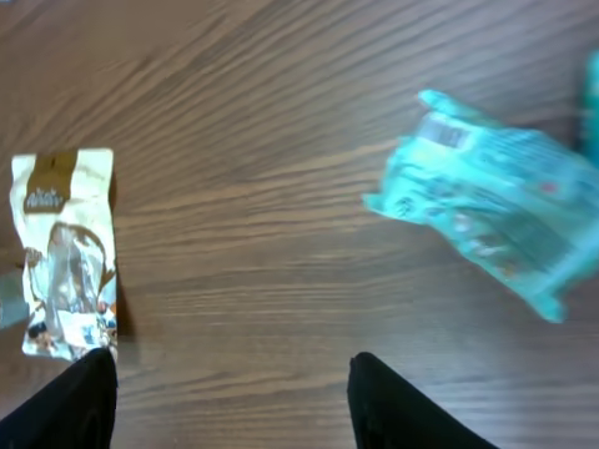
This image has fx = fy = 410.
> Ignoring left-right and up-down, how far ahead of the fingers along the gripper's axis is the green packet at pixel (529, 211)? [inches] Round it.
About 5 in, forward only.
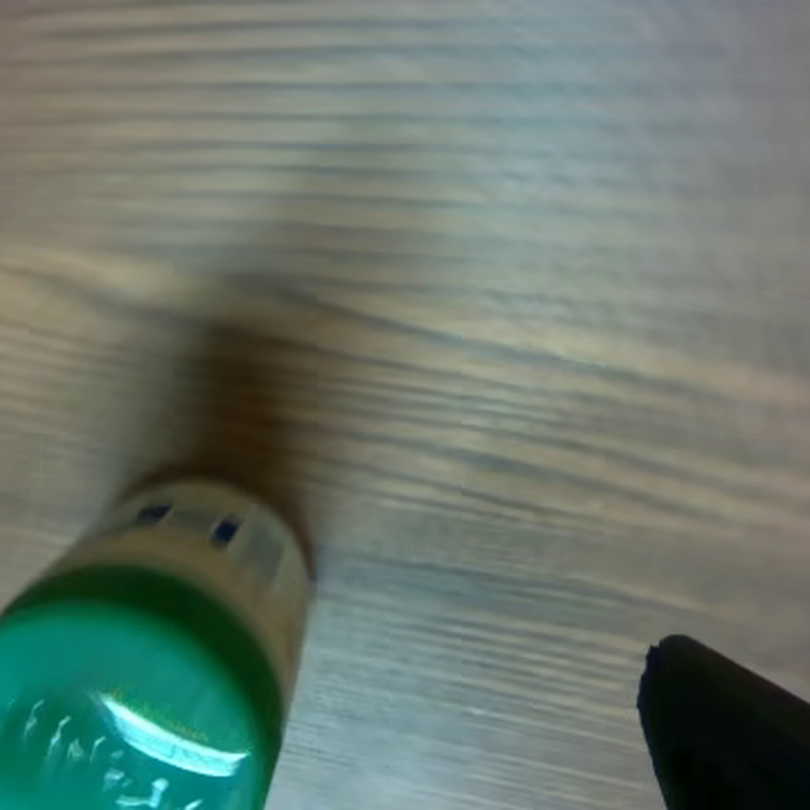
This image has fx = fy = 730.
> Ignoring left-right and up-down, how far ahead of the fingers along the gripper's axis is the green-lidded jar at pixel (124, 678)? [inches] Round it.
About 1 in, forward only.
